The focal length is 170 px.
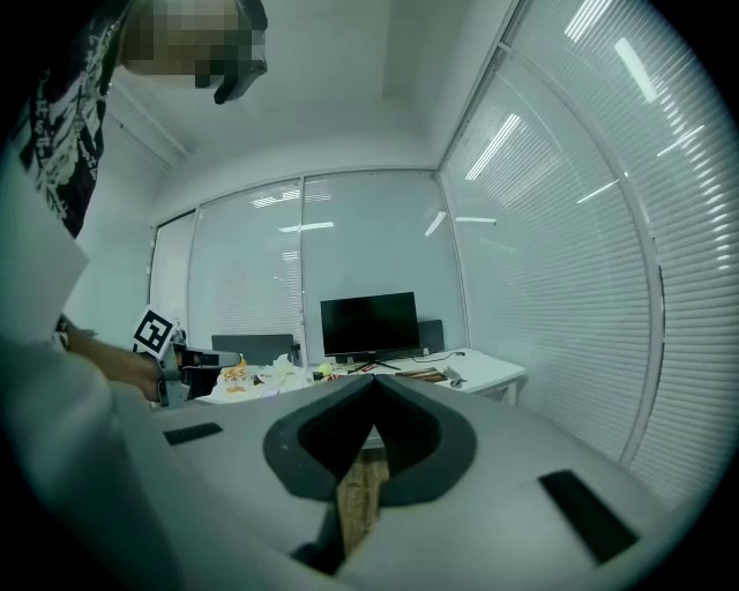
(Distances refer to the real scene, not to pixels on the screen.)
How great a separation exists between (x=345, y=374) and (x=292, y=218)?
1.288m

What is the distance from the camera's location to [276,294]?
4.196 feet

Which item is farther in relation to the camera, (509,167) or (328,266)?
(328,266)

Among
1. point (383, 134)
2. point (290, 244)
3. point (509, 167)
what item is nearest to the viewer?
point (509, 167)

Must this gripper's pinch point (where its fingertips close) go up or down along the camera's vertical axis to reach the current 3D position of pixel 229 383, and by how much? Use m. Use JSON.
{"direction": "down", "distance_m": 0.437}

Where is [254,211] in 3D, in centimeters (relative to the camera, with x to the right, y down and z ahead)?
(-109.8, -74.5, 135.6)

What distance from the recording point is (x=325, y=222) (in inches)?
53.18

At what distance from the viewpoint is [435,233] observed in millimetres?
1361

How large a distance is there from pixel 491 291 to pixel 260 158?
2486mm

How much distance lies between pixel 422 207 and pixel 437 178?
39.3cm

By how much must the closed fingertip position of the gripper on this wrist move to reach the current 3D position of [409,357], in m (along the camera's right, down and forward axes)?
(0.272, 0.425, 1.113)

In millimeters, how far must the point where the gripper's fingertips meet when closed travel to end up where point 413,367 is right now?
1023

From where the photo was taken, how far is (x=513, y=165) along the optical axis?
625 mm

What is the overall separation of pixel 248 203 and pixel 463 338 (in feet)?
7.451

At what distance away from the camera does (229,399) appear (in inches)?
24.86

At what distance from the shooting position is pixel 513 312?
0.801 meters

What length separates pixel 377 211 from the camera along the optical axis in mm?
1369

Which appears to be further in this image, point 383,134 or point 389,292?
point 383,134

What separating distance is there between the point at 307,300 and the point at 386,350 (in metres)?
0.688

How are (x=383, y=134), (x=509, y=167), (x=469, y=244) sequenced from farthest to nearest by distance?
(x=383, y=134), (x=469, y=244), (x=509, y=167)

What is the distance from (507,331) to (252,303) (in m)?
1.827

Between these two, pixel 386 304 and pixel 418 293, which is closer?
pixel 386 304

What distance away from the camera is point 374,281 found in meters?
1.307

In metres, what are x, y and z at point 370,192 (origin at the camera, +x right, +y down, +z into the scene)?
(-0.026, -0.864, 1.390)

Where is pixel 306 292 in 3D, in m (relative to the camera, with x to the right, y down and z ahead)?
(-0.509, 0.004, 1.288)

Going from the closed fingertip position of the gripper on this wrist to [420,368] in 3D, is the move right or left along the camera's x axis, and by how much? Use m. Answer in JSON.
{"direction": "right", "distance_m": 0.292}

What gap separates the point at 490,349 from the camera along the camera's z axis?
1.005 meters
